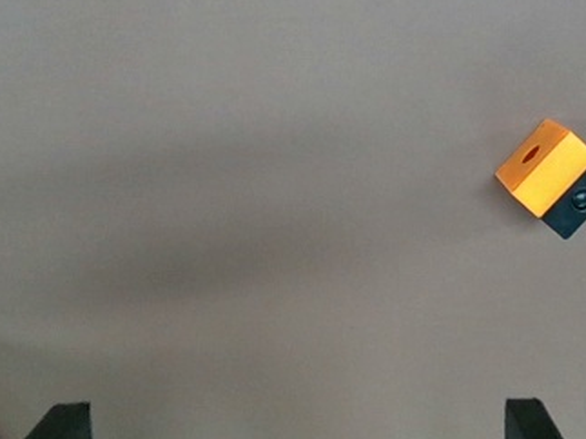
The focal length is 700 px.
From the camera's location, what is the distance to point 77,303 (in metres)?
0.718

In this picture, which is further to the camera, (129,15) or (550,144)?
(129,15)

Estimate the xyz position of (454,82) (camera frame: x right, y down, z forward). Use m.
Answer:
(0.147, -0.125, 0.623)

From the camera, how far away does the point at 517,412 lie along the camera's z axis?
0.156 metres

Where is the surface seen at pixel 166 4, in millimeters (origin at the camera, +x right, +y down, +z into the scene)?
(-114, -193, 624)

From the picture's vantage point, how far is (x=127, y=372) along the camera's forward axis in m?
0.737

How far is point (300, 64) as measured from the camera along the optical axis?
0.630 metres

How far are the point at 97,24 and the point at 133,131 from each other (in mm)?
102

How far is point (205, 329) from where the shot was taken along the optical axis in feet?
2.350

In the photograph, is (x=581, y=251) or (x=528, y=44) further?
(x=581, y=251)

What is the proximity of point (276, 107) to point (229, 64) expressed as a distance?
0.191 ft

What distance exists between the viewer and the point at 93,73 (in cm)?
64.8

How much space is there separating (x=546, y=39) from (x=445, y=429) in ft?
1.322

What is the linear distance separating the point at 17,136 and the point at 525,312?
515 mm

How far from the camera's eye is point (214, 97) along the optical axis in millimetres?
646

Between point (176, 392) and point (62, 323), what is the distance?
13.3 centimetres

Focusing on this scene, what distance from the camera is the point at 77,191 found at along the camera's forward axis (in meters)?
0.683

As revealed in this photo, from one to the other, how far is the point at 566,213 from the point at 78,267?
0.459m

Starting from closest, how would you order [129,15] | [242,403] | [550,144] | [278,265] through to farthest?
1. [550,144]
2. [129,15]
3. [278,265]
4. [242,403]

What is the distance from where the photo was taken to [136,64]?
642 millimetres

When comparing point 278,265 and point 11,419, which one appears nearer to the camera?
point 278,265

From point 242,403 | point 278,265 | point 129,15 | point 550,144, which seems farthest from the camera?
point 242,403

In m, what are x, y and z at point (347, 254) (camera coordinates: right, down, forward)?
(0.053, 0.033, 0.682)
